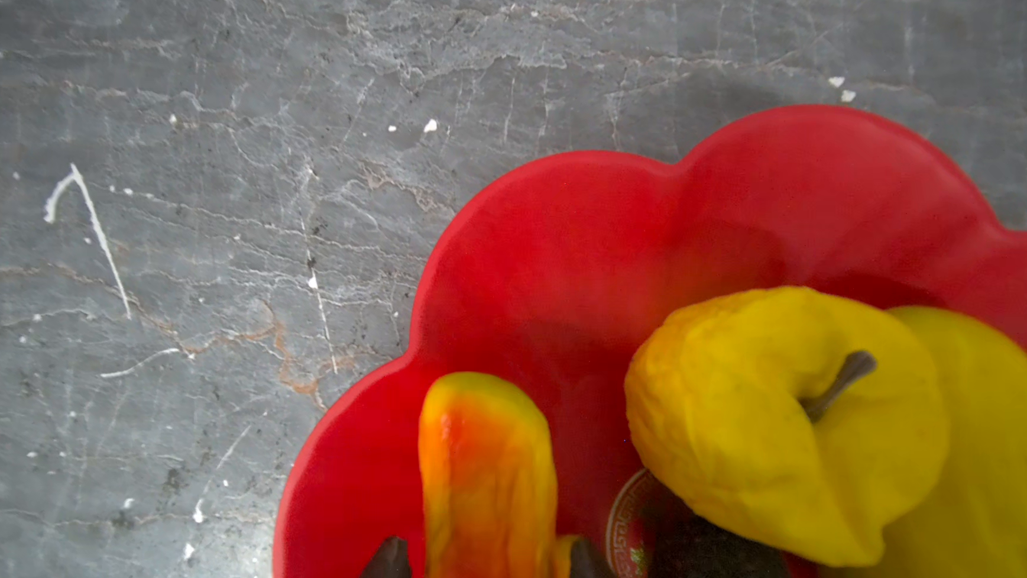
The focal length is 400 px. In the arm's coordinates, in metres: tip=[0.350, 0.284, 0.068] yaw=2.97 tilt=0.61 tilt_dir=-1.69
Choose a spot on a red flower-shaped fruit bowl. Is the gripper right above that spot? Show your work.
Red flower-shaped fruit bowl: at (815, 196)
Spot straight below the gripper: (492, 552)
Offset right in the image ≈ 0.094 m
Offset up in the image ≈ 0.087 m
Image right, in the arm's axes = (cos(yaw), sin(yaw)) = (cos(2.97), sin(2.97)) = (-0.985, 0.171)
Image up, in the arm's axes = (-sin(yaw), cos(yaw)) = (-0.171, -0.985)
Move = offset right × image right + offset up × image up = 0.094 × (-0.985, 0.171) + 0.087 × (-0.171, -0.985) = (-0.107, -0.070) m
Target = tip + move = (0.350, 0.284) + (-0.107, -0.070) = (0.243, 0.214) m
Distance to move = √((-0.107)² + (-0.070)²) = 0.128 m
Lined up (within 0.02 m)? 0.128 ≥ 0.02, so no
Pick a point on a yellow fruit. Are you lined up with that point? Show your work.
Yellow fruit: at (806, 487)
Spot straight below the gripper: (492, 552)
Offset right in the image ≈ 0.068 m
Offset up in the image ≈ 0.016 m
Image right, in the arm's axes = (cos(yaw), sin(yaw)) = (cos(2.97), sin(2.97)) = (-0.985, 0.171)
Image up, in the arm's axes = (-sin(yaw), cos(yaw)) = (-0.171, -0.985)
Move = offset right × image right + offset up × image up = 0.068 × (-0.985, 0.171) + 0.016 × (-0.171, -0.985) = (-0.070, -0.004) m
Target = tip + move = (0.350, 0.284) + (-0.070, -0.004) = (0.280, 0.280) m
Distance to move = √((-0.070)² + (-0.004)²) = 0.070 m
Lined up (within 0.02 m)? 0.070 ≥ 0.02, so no
